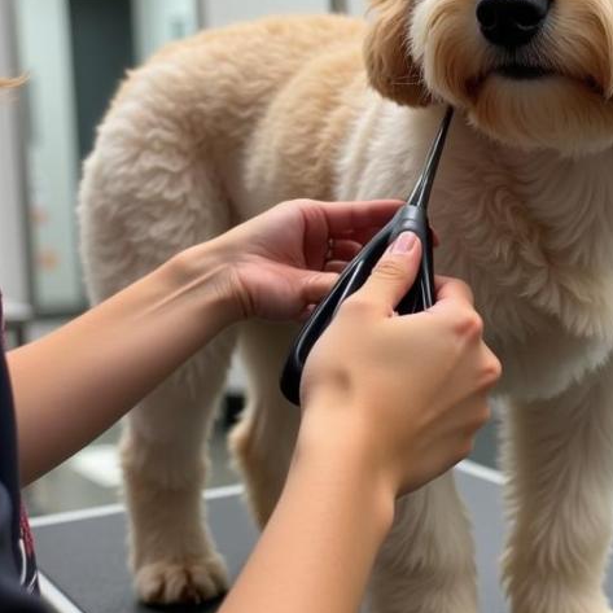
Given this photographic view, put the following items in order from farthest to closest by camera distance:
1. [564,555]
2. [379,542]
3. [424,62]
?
1. [564,555]
2. [424,62]
3. [379,542]

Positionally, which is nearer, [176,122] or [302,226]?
[302,226]

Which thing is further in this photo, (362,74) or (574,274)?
(362,74)

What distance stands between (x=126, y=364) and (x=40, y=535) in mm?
1116

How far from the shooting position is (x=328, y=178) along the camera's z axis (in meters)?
1.44

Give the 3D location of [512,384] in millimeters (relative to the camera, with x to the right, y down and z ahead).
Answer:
(200, 76, 1258)

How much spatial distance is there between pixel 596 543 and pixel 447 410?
65 centimetres

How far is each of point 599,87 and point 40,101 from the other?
15.2 ft

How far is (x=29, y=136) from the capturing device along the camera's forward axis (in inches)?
214

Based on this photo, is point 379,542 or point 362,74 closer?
point 379,542

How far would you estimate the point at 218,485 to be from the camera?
4.27 m

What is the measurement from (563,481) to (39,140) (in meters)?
4.40

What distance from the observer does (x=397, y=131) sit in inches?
51.0

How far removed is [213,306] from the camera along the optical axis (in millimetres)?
1117

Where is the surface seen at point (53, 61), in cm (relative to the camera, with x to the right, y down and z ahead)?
(-105, -102, 546)

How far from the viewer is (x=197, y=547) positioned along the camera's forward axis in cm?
172

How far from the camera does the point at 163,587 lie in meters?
1.68

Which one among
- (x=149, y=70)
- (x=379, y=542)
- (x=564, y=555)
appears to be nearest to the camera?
(x=379, y=542)

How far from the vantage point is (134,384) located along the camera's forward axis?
3.48 feet

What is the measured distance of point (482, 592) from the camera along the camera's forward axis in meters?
1.63

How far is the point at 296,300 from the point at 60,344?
0.21 metres

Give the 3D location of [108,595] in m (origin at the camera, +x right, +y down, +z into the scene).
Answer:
(-0.25, 0.37, 1.74)

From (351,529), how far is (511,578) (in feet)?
2.51
